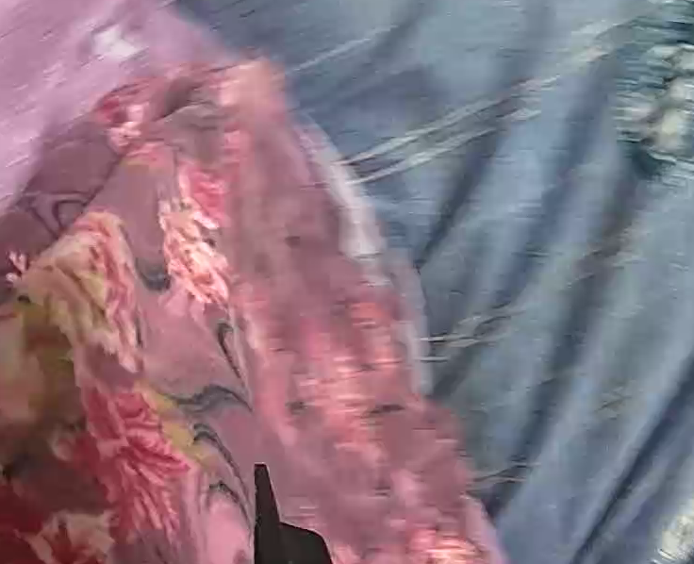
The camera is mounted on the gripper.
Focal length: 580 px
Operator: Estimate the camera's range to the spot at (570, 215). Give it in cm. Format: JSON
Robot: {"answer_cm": 39.7}
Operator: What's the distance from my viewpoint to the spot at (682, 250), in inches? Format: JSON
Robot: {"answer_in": 17.3}
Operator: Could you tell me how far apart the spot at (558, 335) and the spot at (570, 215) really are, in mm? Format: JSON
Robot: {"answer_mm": 96}
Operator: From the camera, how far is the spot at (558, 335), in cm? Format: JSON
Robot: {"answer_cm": 43.8}
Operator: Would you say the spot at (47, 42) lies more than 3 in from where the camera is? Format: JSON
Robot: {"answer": true}
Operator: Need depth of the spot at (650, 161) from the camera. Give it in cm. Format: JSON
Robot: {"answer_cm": 39.7}
